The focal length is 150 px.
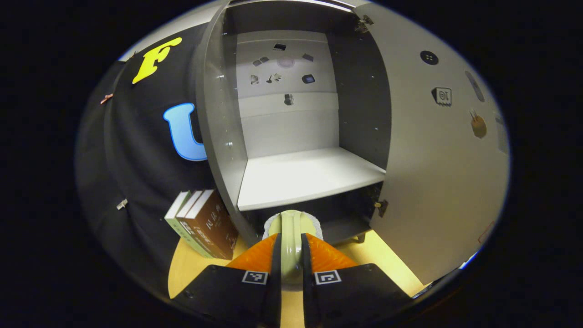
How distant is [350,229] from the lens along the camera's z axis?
1.214 ft

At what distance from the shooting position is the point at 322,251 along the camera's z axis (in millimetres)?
94

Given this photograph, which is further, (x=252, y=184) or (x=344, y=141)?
(x=344, y=141)

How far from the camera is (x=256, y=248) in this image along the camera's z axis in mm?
99

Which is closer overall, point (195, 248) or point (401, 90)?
point (401, 90)

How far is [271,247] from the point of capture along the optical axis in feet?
0.339

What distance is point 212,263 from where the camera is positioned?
371 millimetres

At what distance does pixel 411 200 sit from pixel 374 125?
0.236 m

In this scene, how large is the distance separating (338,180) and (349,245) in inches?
13.40

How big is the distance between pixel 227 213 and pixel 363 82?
0.692 metres

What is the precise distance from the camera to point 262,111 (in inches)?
18.14

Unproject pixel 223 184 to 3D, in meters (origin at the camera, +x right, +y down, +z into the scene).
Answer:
(-0.112, 0.035, 0.225)

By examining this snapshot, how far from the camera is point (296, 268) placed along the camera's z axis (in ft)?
0.298

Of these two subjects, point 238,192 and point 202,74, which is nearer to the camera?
point 202,74

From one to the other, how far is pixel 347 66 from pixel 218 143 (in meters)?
0.474

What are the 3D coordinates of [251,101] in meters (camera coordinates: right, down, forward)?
(-0.135, -0.250, 0.439)

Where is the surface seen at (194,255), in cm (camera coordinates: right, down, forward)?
(-40.1, 42.1, 39.3)

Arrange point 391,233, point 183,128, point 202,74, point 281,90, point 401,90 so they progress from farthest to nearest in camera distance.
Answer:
point 183,128, point 281,90, point 391,233, point 401,90, point 202,74

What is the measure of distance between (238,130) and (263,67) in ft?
0.926

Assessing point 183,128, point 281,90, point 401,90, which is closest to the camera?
point 401,90

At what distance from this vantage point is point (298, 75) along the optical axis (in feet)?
1.432

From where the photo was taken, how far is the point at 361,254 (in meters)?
0.379

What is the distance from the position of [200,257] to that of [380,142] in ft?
2.537
